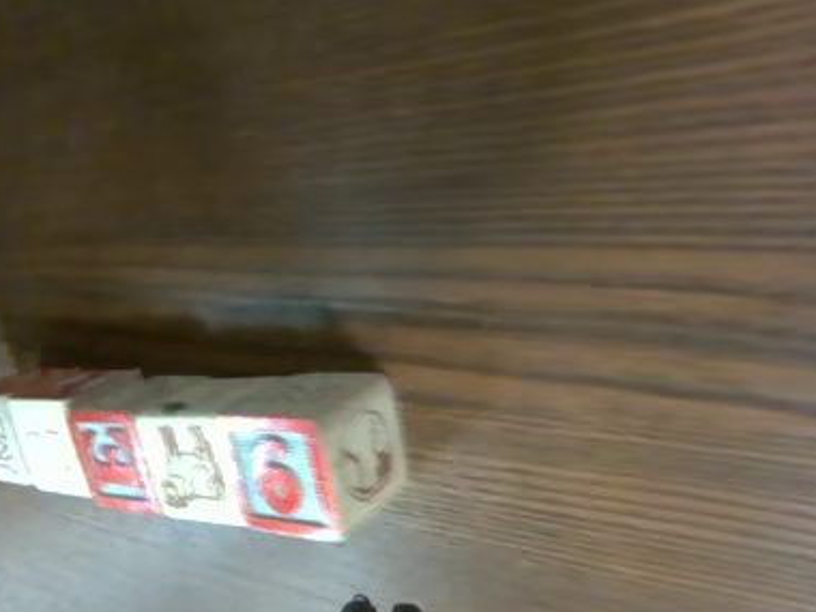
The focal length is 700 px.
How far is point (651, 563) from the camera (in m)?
0.147
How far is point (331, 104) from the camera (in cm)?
15.2
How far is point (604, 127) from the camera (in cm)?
12.4
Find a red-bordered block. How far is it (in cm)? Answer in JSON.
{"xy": [99, 428], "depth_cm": 18.6}
